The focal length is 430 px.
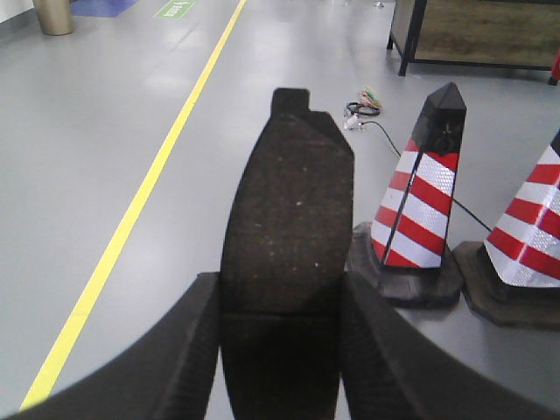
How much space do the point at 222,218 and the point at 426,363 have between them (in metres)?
1.613

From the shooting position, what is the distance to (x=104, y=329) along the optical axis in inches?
49.26

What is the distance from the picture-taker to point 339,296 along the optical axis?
11.7cm

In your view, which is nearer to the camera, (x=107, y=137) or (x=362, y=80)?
(x=107, y=137)

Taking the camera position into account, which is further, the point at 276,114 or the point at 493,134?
the point at 493,134

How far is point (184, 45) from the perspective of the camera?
3.344 meters

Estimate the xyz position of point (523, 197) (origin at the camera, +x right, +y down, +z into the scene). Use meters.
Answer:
(0.739, 0.005, 1.313)

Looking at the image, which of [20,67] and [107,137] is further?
[20,67]

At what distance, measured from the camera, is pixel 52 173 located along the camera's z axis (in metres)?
1.876

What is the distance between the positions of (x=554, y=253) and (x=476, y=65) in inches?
80.29

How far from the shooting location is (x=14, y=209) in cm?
167.1

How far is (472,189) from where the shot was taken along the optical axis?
193.5 centimetres

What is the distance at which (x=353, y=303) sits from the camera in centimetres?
10.5

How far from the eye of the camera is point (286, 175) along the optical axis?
0.411 feet

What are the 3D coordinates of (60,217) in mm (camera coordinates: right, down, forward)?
(-821, 82, 1642)

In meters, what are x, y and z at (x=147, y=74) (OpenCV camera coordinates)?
(-0.856, -0.790, 2.835)

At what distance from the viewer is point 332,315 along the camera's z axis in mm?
118

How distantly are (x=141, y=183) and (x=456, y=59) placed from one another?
2.258 m

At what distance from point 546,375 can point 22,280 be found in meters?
1.580

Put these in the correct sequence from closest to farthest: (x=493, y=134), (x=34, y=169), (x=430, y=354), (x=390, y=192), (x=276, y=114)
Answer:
(x=430, y=354)
(x=276, y=114)
(x=390, y=192)
(x=34, y=169)
(x=493, y=134)

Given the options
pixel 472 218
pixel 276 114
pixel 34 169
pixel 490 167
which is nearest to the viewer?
pixel 276 114

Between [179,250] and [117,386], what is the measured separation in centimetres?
149.1

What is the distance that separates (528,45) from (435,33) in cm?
61.7
